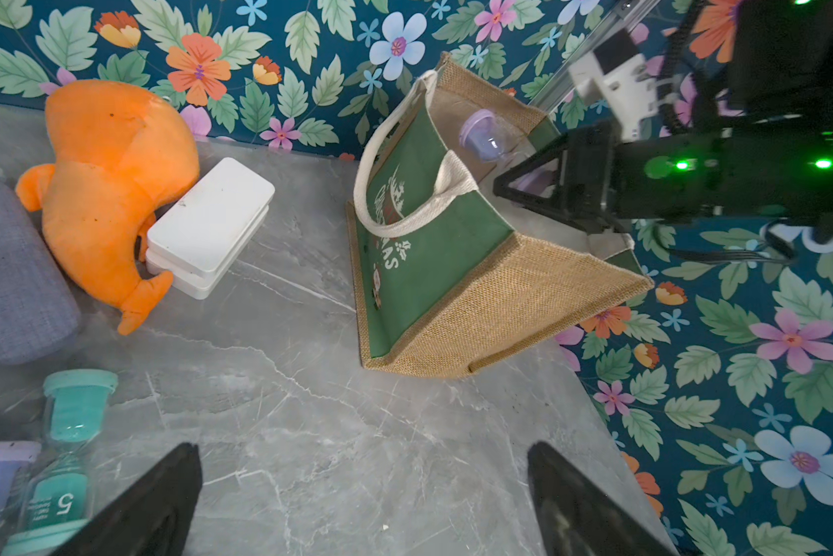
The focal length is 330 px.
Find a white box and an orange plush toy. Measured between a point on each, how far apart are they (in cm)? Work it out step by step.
White box: at (204, 231), depth ≈ 32.4 cm
Orange plush toy: at (124, 169), depth ≈ 29.5 cm
Difference across the image ≈ 7.4 cm
Depth difference = 32.4 − 29.5 = 2.9 cm
Straight-line distance = √(difference across the image² + depth difference²) = √(7.4² + 2.9²) = 7.9 cm
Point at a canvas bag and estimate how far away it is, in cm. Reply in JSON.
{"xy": [466, 289], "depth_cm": 27.9}
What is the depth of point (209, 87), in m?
0.420
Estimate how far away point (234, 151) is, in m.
0.460
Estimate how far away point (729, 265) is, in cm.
48.8
